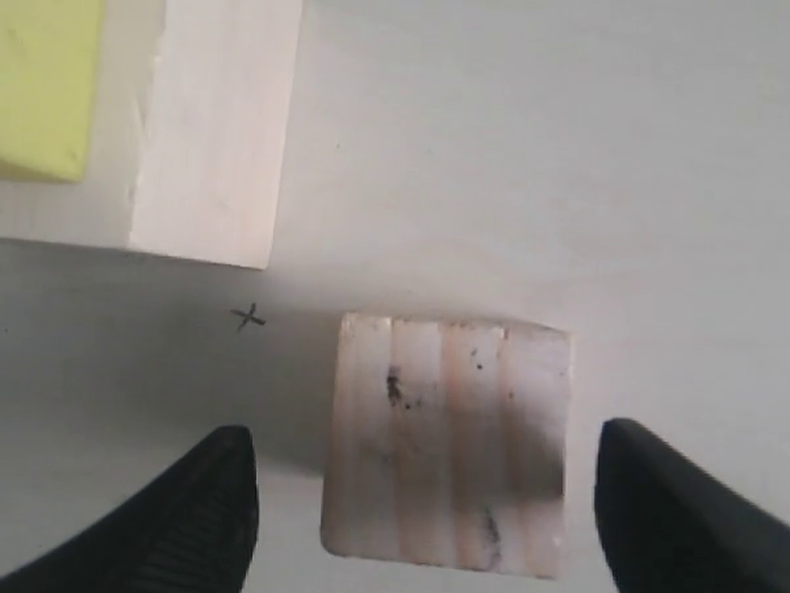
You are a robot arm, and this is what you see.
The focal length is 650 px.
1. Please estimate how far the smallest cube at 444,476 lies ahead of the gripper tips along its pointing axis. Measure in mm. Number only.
11
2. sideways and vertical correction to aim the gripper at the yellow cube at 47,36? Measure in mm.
left 56, then up 75
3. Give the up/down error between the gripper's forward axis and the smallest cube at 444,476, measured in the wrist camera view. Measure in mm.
down 9
